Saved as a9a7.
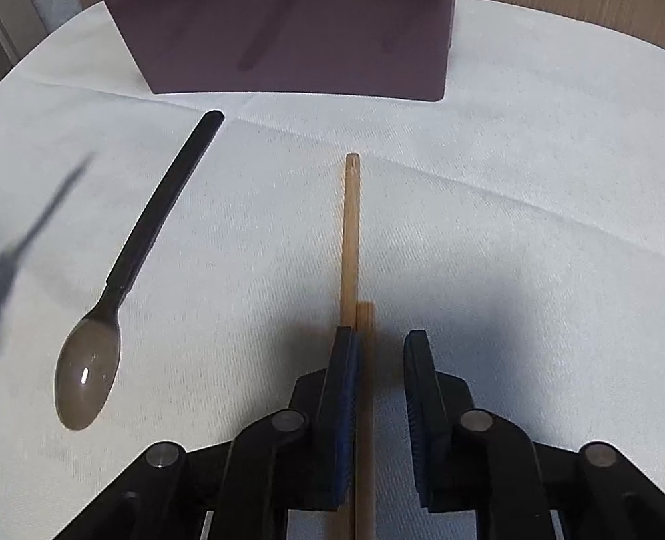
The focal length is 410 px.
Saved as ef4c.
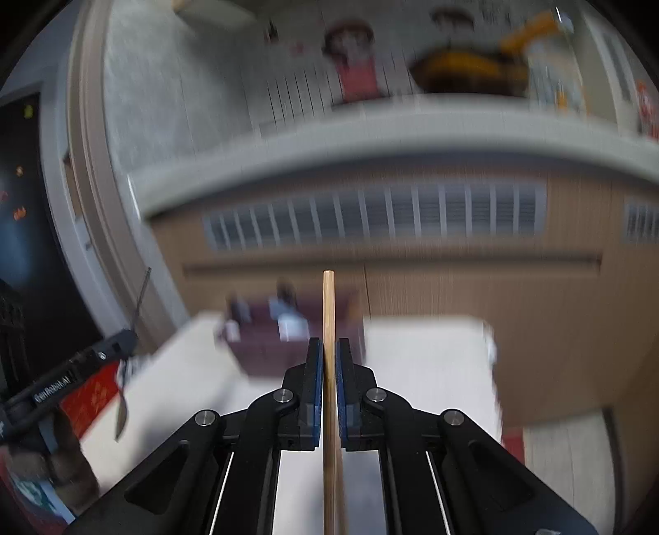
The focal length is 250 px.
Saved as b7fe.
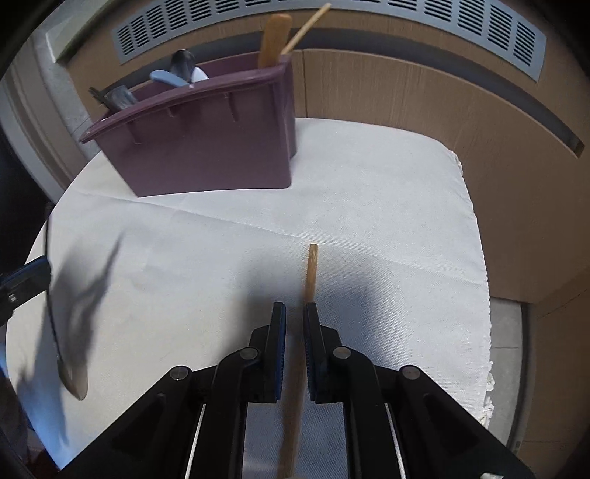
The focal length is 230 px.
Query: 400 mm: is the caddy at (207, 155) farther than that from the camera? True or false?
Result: false
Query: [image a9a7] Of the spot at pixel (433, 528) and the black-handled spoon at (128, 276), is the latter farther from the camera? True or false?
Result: true
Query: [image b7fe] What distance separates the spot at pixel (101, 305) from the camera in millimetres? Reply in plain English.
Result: About 144 mm from the camera.
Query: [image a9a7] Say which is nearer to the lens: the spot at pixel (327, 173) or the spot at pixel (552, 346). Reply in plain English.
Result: The spot at pixel (552, 346), it seems.
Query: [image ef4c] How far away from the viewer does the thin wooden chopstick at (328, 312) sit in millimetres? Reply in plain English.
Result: Its depth is about 142 mm.
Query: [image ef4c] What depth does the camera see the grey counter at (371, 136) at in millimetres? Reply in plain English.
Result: Around 268 mm.
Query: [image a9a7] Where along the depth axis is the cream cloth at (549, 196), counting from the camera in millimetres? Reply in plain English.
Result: I'd say 150 mm.
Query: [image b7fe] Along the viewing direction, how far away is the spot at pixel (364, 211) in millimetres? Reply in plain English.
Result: It's about 167 mm away.
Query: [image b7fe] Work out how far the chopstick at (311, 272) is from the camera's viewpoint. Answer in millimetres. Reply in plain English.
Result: Around 146 mm.
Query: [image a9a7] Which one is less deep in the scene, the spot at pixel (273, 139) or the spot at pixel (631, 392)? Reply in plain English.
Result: Closer: the spot at pixel (631, 392)
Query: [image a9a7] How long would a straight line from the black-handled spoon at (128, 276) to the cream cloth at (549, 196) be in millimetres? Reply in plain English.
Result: Approximately 180 mm.
